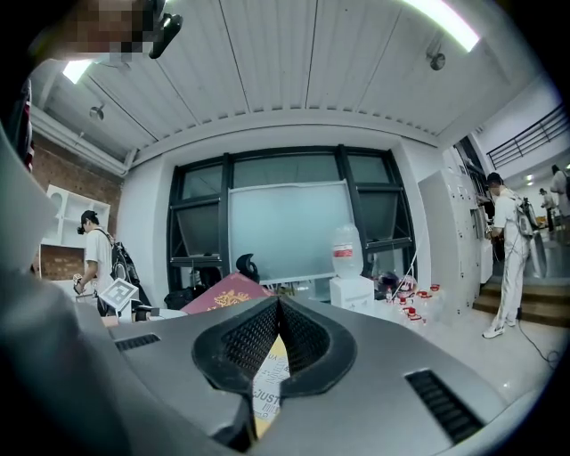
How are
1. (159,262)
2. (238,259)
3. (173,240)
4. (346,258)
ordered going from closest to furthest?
(346,258), (238,259), (159,262), (173,240)

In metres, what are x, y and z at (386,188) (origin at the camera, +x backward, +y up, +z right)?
(-1.582, 0.573, 1.484)

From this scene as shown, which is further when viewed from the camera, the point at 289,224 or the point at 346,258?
the point at 289,224

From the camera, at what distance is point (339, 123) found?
55.85 inches

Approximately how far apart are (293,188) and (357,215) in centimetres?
88.4

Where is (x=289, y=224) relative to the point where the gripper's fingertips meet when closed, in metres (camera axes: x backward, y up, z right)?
(-1.553, 0.104, 0.110)

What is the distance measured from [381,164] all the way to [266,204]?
2016 mm

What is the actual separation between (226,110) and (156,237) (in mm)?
1844

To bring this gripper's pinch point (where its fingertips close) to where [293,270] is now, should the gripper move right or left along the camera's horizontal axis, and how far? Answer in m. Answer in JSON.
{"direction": "right", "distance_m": 0.151}

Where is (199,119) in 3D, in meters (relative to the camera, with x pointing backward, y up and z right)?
(-1.326, 1.434, -1.067)

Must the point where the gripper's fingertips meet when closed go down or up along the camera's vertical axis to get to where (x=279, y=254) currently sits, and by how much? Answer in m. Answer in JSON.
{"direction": "down", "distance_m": 0.253}

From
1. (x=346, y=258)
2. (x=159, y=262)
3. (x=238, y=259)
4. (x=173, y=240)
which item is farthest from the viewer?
(x=173, y=240)

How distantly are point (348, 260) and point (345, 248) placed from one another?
10.5cm

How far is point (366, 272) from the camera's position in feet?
4.809

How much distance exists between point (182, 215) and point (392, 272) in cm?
334.1

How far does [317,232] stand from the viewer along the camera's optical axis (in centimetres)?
164.0

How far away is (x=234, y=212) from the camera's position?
1.698 meters

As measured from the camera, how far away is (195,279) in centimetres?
170.4

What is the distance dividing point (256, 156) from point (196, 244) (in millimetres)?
1541

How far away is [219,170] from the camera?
1844 mm

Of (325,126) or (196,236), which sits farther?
(196,236)

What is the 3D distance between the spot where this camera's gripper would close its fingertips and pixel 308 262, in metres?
1.567

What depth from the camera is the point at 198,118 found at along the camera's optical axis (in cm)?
129.4

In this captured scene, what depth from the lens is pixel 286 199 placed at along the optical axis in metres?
1.701

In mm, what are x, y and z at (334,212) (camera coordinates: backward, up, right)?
(-1665, 214, 680)

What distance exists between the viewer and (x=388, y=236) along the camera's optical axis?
1.730 metres
